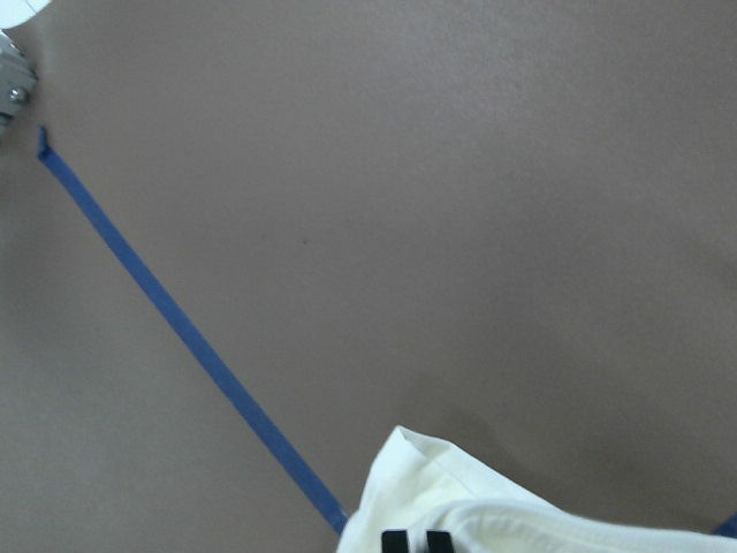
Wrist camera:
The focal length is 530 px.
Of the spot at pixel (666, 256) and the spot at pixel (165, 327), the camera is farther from the spot at pixel (165, 327).
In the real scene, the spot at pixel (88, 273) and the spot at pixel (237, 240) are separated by ten centimetres, point to point.
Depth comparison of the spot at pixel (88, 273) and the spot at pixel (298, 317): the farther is the spot at pixel (88, 273).
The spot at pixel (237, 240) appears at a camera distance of twenty-five centimetres.
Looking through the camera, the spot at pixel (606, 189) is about nineteen centimetres away.
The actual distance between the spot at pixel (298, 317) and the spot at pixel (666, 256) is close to fifteen centimetres.
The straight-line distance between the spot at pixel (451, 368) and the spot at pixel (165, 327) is fourteen centimetres.
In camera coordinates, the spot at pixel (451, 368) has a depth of twenty-one centimetres.
